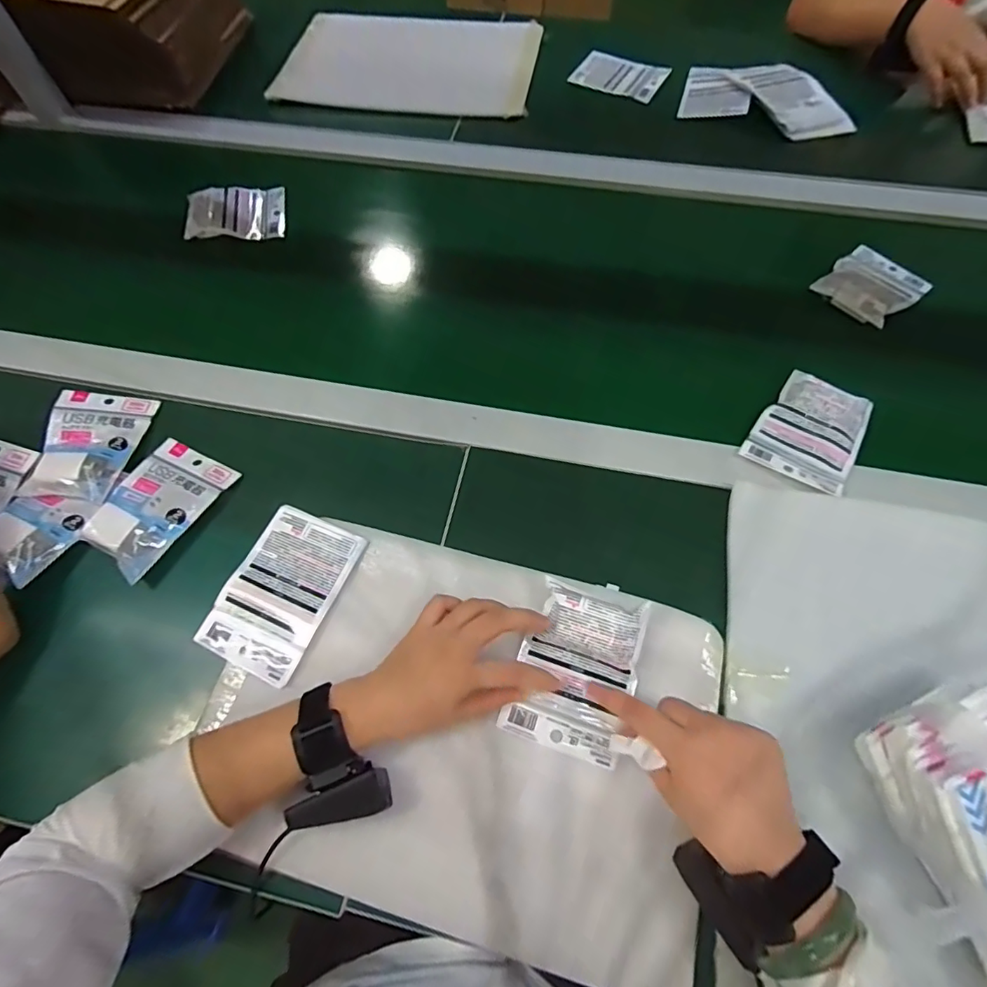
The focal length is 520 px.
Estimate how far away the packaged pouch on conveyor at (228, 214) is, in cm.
72.3
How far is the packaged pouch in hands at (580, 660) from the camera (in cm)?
41.9
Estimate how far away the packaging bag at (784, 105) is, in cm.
77.2
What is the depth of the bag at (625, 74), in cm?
83.7
